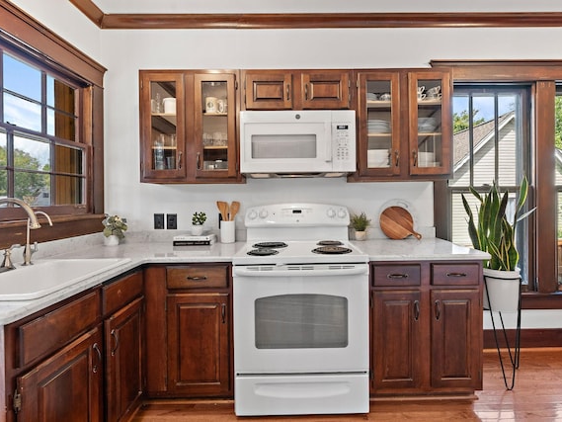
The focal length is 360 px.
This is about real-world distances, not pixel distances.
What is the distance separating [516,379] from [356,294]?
137 cm

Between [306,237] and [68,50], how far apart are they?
2006mm

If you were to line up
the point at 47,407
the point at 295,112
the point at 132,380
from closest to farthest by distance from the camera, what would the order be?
1. the point at 47,407
2. the point at 132,380
3. the point at 295,112

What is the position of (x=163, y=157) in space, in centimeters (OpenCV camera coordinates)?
(-80, -36, 250)

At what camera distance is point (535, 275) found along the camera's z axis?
9.25 ft

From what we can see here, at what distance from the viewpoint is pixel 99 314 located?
5.52ft

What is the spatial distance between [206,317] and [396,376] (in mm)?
1161

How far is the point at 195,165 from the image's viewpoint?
2497mm

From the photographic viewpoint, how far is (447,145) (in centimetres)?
244

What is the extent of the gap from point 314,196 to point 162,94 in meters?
1.30

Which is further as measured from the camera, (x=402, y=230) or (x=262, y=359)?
(x=402, y=230)

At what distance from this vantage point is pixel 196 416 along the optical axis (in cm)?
209

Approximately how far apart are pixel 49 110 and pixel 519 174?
11.3 feet

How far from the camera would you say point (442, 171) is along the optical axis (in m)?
2.46

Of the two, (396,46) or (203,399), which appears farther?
(396,46)

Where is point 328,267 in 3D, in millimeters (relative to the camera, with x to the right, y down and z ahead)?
(266, 315, 2028)

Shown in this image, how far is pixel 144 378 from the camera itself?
2127mm

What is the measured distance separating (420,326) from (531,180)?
166 cm

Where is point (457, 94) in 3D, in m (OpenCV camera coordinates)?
(1.42, -0.93, 2.87)

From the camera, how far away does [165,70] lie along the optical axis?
248 centimetres

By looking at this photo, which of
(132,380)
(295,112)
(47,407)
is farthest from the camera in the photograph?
(295,112)

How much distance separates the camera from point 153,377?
213 centimetres

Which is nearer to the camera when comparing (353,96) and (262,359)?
(262,359)
